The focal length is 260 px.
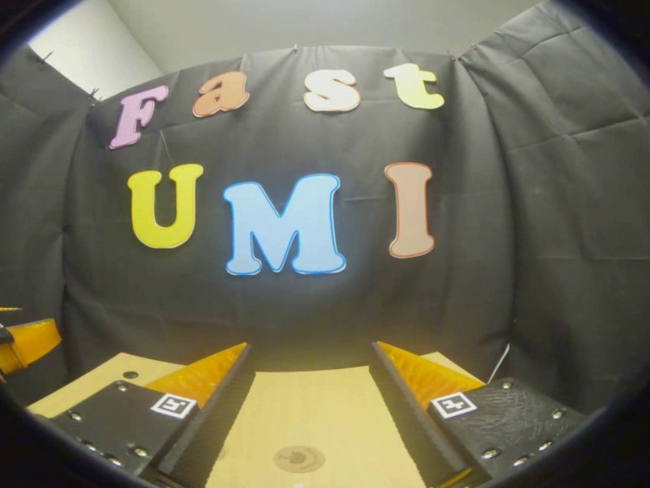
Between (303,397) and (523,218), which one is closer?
(303,397)

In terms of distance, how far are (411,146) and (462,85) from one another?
42.8 cm

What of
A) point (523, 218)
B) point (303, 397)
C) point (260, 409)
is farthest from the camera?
point (523, 218)

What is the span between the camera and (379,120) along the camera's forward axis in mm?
695

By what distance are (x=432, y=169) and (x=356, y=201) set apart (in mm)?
287

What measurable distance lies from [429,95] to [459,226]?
21.65 inches

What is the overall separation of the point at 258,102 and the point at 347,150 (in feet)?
1.160

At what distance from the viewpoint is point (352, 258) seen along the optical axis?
0.691 metres

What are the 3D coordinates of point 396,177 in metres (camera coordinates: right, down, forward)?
(0.213, -0.220, 0.695)

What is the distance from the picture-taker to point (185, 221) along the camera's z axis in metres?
0.678

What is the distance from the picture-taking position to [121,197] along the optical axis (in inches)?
25.67

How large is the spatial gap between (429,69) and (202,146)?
92.7cm

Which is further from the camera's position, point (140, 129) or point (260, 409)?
point (140, 129)

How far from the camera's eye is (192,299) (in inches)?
26.70

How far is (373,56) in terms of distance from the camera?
0.699m

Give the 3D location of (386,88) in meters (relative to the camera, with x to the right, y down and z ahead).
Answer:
(0.216, -0.602, 0.695)

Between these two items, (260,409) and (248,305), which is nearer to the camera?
(260,409)

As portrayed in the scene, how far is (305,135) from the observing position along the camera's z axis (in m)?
0.681

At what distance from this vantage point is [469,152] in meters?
0.681

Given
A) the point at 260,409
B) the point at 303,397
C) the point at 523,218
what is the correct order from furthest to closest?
the point at 523,218 > the point at 303,397 > the point at 260,409

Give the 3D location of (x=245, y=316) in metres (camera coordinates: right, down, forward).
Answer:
(-0.229, 0.243, 0.680)

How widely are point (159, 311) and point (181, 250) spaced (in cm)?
25.9

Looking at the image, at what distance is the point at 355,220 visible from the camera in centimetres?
69.2
